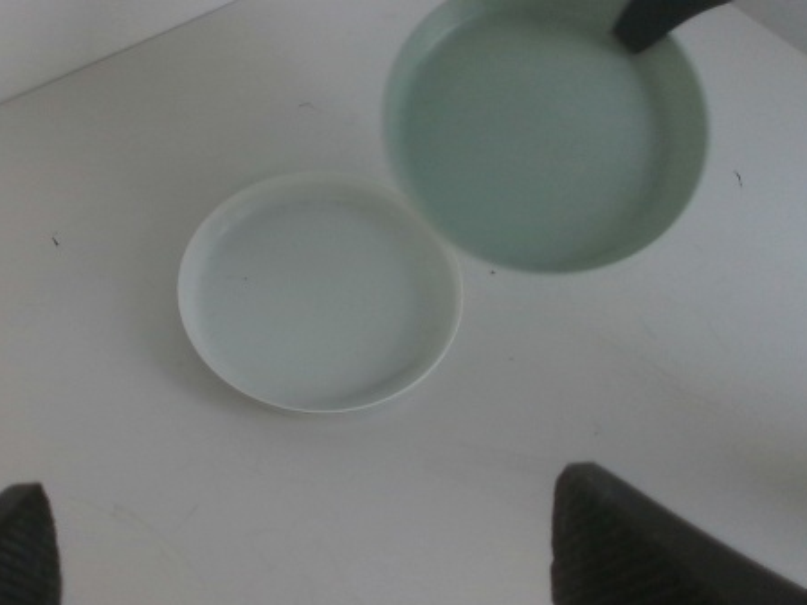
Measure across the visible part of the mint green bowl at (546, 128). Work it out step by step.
True size: about 17.2 cm
Opposite edges: (386, 135), (707, 135)
Size in the image = 707 - 386 = 321 px
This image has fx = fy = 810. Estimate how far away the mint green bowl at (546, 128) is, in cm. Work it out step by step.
Depth = focal length * true size / size in the image = 810 * 17.2 / 321 = 43.4 cm
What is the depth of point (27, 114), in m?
0.654
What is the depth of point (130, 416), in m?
0.512
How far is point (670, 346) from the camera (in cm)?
53.7
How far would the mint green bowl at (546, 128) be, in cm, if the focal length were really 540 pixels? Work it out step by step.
Depth = focal length * true size / size in the image = 540 * 17.2 / 321 = 28.9 cm
